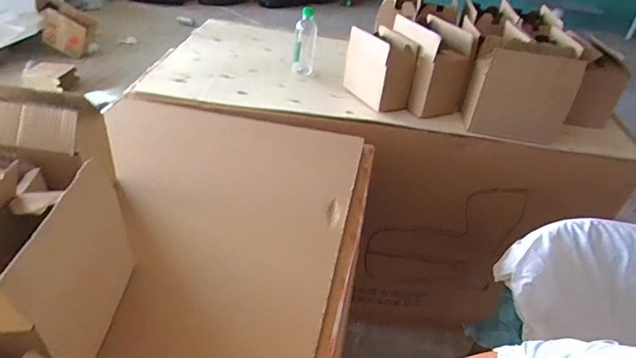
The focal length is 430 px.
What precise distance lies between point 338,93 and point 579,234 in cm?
74.9

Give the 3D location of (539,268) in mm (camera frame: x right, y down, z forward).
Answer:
(446, 181, 858)

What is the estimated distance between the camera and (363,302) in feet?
4.88

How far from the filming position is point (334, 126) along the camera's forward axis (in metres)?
1.15

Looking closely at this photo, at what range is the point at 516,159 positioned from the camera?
1150mm

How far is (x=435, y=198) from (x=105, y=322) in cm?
93.3

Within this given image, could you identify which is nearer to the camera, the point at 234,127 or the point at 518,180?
the point at 234,127

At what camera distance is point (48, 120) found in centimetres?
67.7

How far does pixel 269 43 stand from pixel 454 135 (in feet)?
2.45

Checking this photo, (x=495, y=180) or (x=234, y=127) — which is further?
(x=495, y=180)

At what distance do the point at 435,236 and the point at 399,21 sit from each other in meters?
0.68

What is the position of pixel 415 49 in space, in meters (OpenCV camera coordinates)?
(0.267, -0.355, 1.172)

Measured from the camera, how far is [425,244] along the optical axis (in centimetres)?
138.4

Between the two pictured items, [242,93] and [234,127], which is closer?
[234,127]

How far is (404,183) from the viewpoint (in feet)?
4.19

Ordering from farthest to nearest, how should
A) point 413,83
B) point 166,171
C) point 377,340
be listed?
point 377,340 → point 413,83 → point 166,171

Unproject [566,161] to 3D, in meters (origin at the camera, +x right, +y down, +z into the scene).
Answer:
(0.685, -0.047, 1.173)

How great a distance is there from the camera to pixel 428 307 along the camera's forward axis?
4.988ft

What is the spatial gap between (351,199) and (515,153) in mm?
526

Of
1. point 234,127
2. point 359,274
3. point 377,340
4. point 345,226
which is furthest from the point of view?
point 377,340

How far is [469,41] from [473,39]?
0.01m

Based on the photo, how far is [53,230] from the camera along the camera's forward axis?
646mm

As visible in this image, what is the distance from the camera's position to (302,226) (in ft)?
2.74
